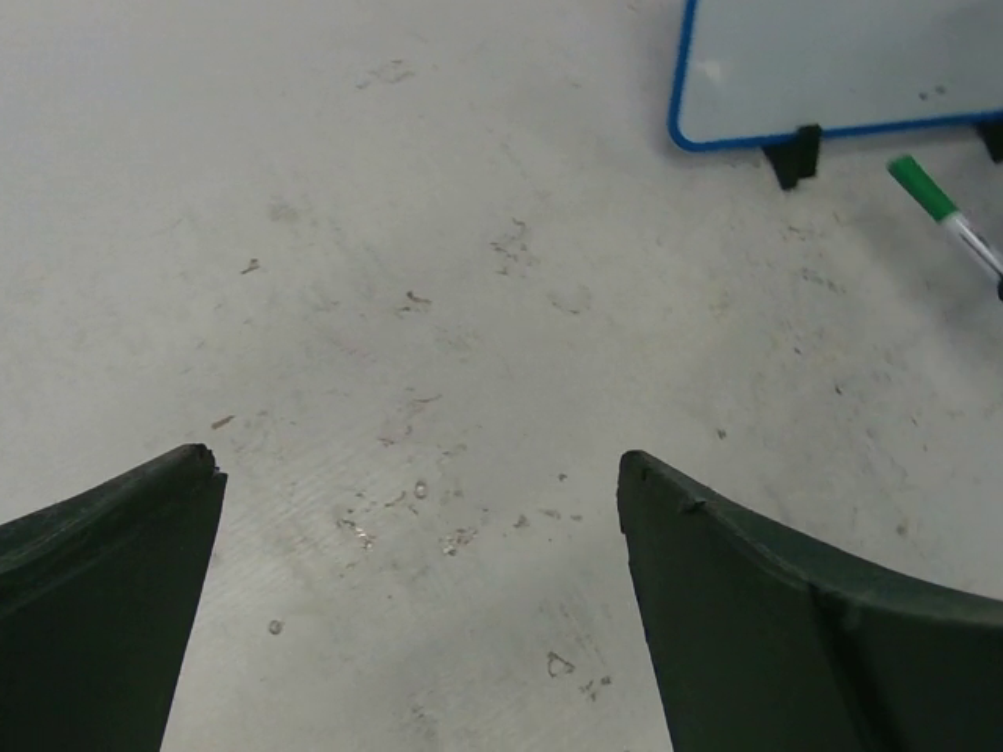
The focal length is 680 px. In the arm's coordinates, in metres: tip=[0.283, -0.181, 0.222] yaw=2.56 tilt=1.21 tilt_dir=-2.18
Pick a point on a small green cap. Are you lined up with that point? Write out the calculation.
Small green cap: pixel (905, 171)
Spot straight below the gripper: (406, 546)
Gap right in the picture ≈ 0.266 m
Gap up in the picture ≈ 0.195 m
Picture right, in the arm's axes = (cos(yaw), sin(yaw)) = (cos(2.56), sin(2.56)) = (-0.836, 0.549)
Picture up, in the arm's axes = (-sin(yaw), cos(yaw)) = (-0.549, -0.836)
Move = gap right × picture right + gap up × picture up = 0.266 × (-0.836, 0.549) + 0.195 × (-0.549, -0.836) = (-0.329, -0.017) m
Goal = tip + move = (0.283, -0.181) + (-0.329, -0.017) = (-0.046, -0.198) m
Distance to move = √((-0.329)² + (-0.017)²) = 0.329 m
Lined up (within 0.02 m)? 0.329 ≥ 0.02, so no
